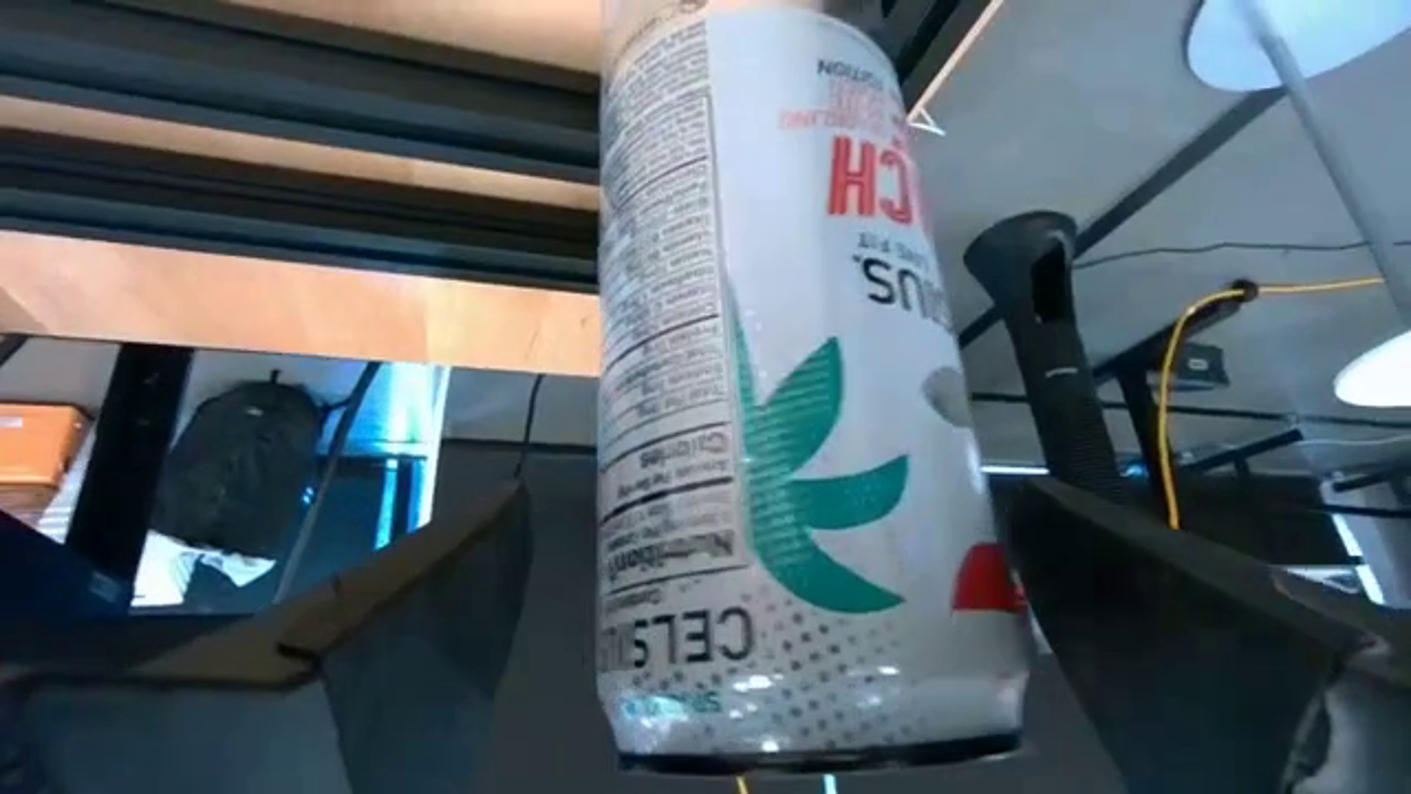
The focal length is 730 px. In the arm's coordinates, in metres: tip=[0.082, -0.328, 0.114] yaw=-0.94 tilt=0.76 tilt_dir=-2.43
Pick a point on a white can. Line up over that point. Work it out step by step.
White can: pixel (796, 398)
Spot straight below the gripper: (706, 13)
Offset right in the picture ≈ 0.002 m
Offset up in the picture ≈ 0.028 m (measured parallel to the ground, though from here the point appears below the landing spot)
Picture right, in the arm's axes = (cos(yaw), sin(yaw)) = (cos(-0.94), sin(-0.94)) = (0.590, -0.808)
Picture up, in the arm's axes = (-sin(yaw), cos(yaw)) = (0.808, 0.590)
Move = offset right · picture right + offset up · picture up = 0.002 · (0.590, -0.808) + 0.028 · (0.808, 0.590) = (0.024, 0.015) m
Goal = tip + move = (0.082, -0.328) + (0.024, 0.015) = (0.106, -0.313) m
Length of the move = √(0.024² + 0.015²) = 0.028 m
Lined up before moving (within 0.02 m)? 0.028 ≥ 0.02, so no
